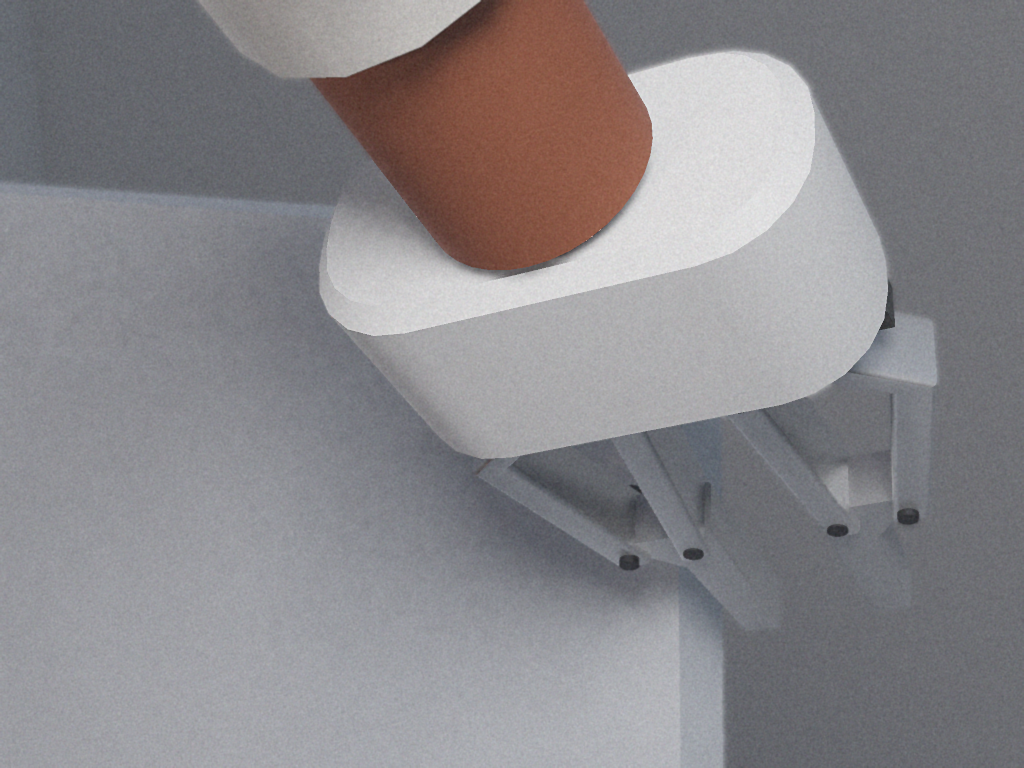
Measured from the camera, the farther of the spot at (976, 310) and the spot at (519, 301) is the spot at (976, 310).
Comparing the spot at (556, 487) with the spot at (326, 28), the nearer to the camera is the spot at (326, 28).
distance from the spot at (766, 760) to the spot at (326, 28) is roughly 2.627 meters
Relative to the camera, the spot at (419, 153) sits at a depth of 0.273 meters.
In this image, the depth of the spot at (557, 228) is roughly 0.287 meters.
